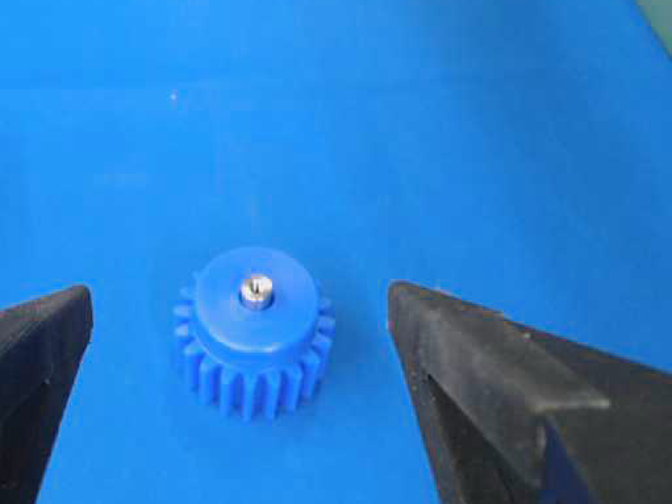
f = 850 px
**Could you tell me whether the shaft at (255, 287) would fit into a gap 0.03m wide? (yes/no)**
yes

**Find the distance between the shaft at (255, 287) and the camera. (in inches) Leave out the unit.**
13.0

